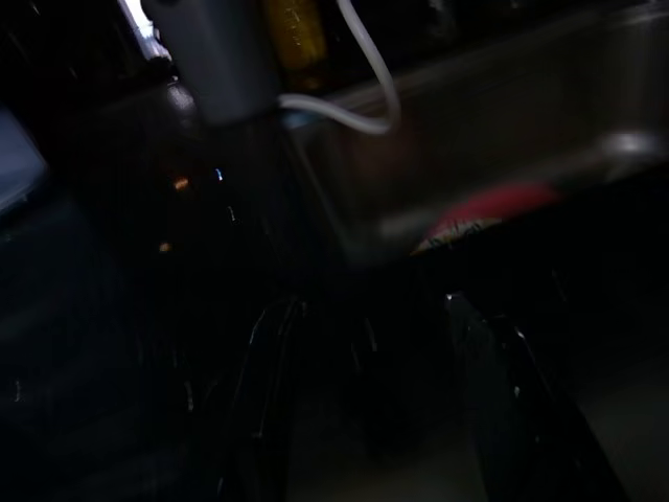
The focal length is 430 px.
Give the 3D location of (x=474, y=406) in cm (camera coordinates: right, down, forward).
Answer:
(2.7, 3.1, 8.5)

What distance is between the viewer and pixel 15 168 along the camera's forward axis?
1.517ft

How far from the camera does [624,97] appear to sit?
1.971ft

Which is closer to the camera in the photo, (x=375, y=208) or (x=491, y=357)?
(x=491, y=357)

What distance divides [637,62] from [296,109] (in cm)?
46.6

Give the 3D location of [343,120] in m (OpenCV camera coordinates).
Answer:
(0.003, -0.154, 0.503)

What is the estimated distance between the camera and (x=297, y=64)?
567mm

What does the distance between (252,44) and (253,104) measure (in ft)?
0.213

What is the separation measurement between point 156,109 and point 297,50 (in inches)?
8.43

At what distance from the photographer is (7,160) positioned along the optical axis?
0.459 metres

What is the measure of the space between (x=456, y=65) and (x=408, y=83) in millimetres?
69

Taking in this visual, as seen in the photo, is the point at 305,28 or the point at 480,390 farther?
the point at 305,28

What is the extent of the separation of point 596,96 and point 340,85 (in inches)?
14.63

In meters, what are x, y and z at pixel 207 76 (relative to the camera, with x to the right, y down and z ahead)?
(-0.152, -0.198, 0.481)

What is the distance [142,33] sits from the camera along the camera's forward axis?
1.880 feet

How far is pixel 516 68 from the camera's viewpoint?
1.855 ft

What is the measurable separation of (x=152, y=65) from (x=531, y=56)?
517 millimetres

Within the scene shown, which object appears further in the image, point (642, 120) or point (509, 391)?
point (642, 120)

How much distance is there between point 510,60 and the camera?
1.838ft

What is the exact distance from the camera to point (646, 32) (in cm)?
55.6

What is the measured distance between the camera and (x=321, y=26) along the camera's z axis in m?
0.544
